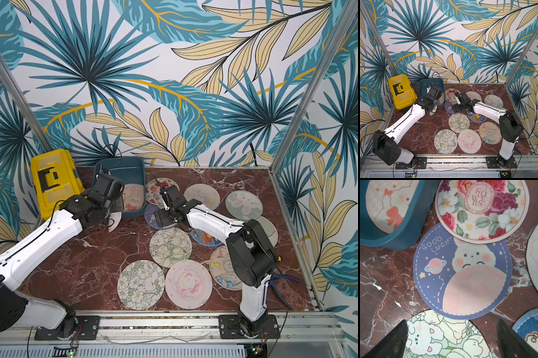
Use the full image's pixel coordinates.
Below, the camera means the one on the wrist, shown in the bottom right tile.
* **the purple coaster located at [462, 272] offset left or right:** right 2 cm
* **the green bunny coaster located at [443, 338] separation from fingertips:** 10 cm
* **the purple coaster located at [462, 272] distance from lens:** 18 cm
